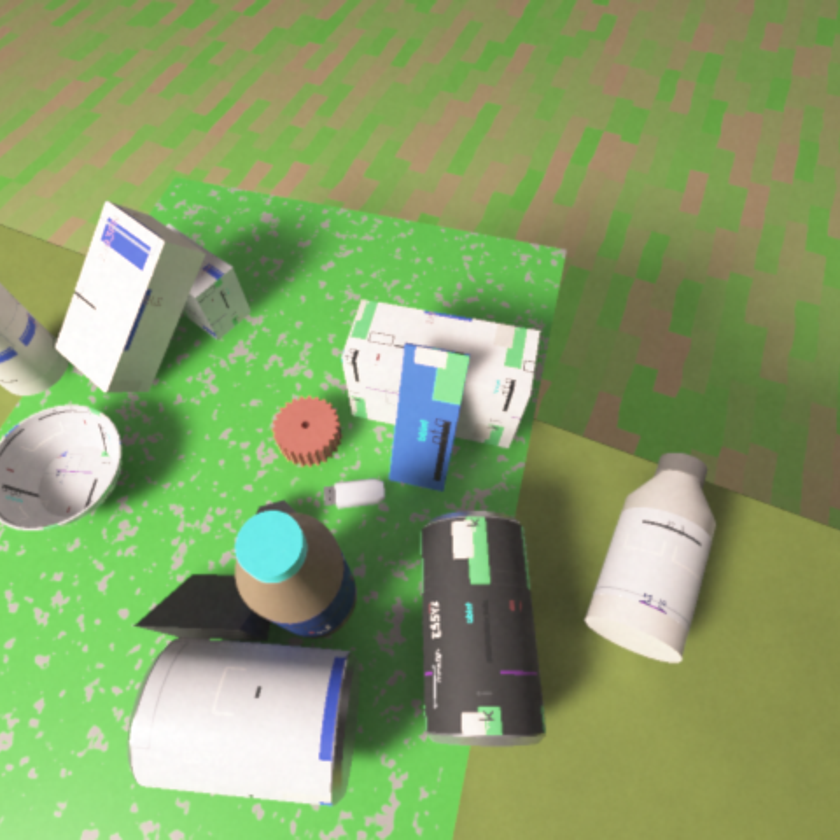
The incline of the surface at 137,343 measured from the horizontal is 90°.
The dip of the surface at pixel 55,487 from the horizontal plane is 0°.
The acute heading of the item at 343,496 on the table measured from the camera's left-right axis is 7°.
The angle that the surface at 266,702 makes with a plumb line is 77°.
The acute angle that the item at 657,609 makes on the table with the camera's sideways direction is 64°.
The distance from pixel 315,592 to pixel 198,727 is 9 cm.
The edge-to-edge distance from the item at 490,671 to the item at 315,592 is 4 cm.
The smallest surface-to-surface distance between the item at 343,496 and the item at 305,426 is 2 cm.
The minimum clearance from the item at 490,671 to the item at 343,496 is 4 cm.
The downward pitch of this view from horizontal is 63°.
